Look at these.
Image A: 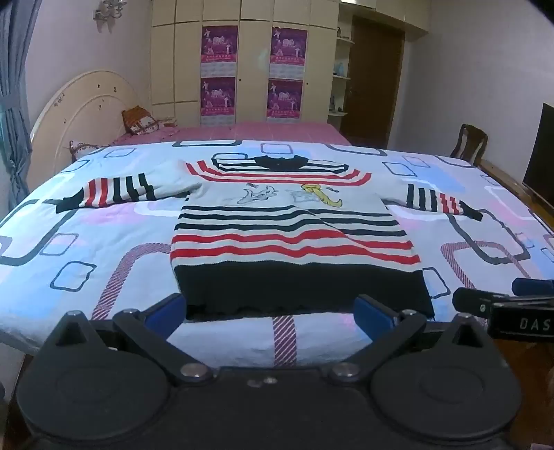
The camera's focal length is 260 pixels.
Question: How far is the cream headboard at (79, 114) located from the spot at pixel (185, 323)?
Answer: ~170.6 cm

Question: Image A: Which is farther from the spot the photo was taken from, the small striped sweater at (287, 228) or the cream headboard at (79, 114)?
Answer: the cream headboard

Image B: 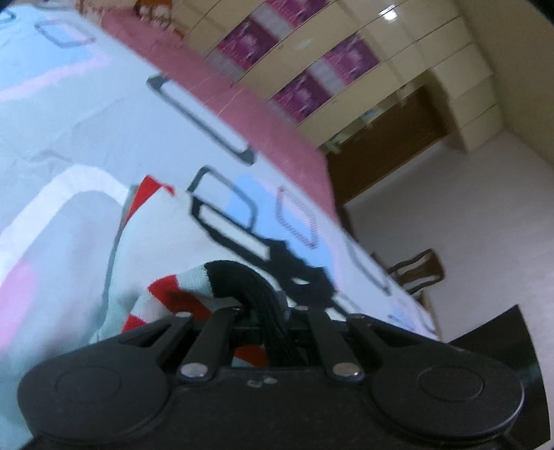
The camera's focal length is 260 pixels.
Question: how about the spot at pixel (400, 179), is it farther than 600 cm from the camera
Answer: nope

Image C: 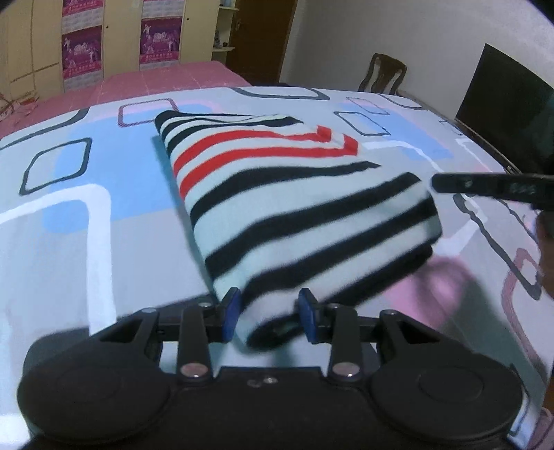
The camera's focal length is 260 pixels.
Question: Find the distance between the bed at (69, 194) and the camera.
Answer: ~21.7 cm

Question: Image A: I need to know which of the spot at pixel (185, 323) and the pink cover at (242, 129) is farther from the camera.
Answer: the pink cover at (242, 129)

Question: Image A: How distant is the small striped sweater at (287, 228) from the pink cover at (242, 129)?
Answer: ~183.7 cm

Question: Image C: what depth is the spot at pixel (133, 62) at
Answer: ~174.3 cm

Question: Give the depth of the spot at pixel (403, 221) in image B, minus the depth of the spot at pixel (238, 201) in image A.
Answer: 243.7 cm

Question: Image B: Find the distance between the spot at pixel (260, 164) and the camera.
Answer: ~48.9 cm

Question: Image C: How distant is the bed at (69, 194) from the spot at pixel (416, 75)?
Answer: ~258.9 cm

